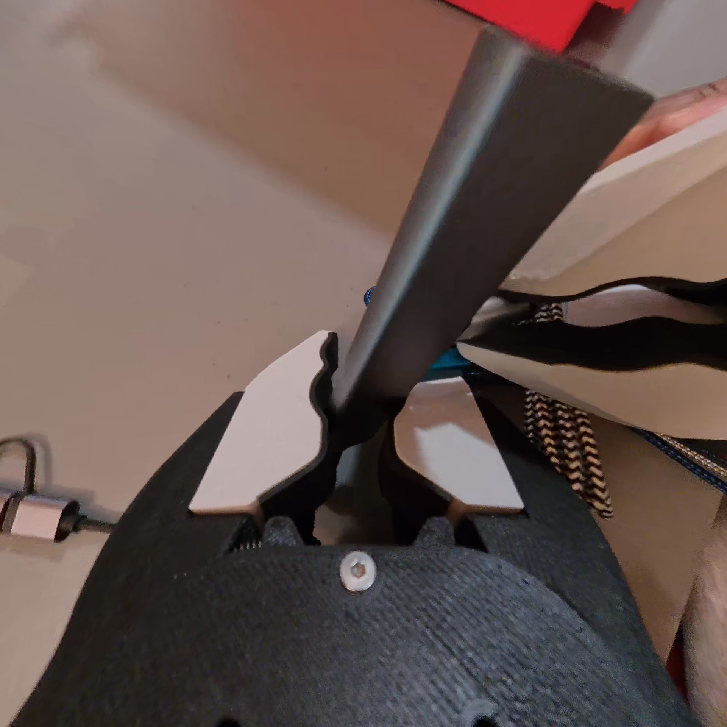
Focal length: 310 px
Depth estimate for the silver adapter at (35, 515), please. In cm, please. Round it.

13 cm.

What's the depth of the red sheet at (551, 16) in this frame in cm? Round it.

15 cm.

If I'm looking through this camera, how far away is the dark grey hub at (464, 220) in cm? Round it.

4 cm.

Please tell me the depth of the worktop at (138, 236) as seen from the camera. In cm, please. Round it.

16 cm.

How far back from the lens is the point at (701, 361) in cm? Round it.

6 cm.

The point at (540, 481) is how far from the camera in cm? Round it.

7 cm.

Which one's nearer, the point at (100, 161) or the point at (554, 363)?

The point at (554, 363).

Judging by depth only, is the point at (60, 244) nearer to the viewer than the point at (522, 557)?

No.

